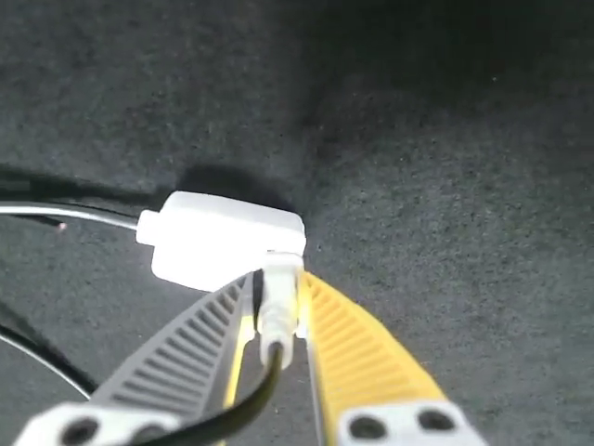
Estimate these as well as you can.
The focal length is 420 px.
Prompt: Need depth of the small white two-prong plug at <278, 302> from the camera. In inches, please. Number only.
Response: 4.8

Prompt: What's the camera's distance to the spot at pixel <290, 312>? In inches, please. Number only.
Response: 4.8

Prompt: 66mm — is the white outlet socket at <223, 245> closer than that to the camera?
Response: no

